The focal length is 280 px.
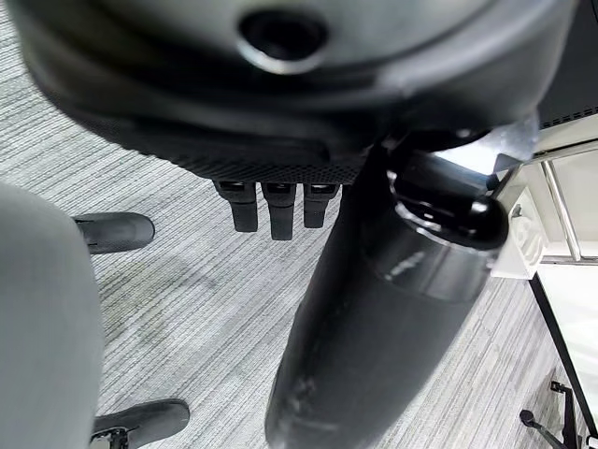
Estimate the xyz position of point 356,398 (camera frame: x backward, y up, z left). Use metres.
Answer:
(-0.078, -0.045, -0.012)

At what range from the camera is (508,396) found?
1.272m

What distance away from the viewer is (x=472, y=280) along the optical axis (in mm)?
62

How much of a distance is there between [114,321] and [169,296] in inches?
3.76

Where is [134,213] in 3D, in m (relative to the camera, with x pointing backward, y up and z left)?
(-0.522, 0.041, 0.331)

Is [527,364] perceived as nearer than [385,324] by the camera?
No

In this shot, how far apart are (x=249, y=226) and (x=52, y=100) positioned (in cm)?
11.5

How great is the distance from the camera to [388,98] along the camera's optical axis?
0.052 m

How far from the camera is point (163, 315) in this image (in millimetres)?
550

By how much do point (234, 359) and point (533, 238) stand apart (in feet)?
3.528

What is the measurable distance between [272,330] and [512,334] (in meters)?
1.172

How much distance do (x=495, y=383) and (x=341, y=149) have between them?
1.521 m

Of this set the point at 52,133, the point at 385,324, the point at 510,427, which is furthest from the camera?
the point at 510,427

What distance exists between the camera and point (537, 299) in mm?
1393

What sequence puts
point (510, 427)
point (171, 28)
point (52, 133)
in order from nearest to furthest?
point (171, 28), point (52, 133), point (510, 427)

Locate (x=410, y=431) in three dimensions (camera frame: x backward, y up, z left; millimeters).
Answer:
(-920, -629, -311)

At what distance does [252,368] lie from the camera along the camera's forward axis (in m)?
0.642

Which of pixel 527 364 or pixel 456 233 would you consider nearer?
pixel 456 233

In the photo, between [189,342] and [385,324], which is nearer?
[385,324]

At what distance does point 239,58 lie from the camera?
1.87 inches

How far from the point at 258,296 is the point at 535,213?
103.1 centimetres

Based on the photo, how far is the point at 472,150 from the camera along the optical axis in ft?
0.211

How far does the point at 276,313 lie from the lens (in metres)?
0.671
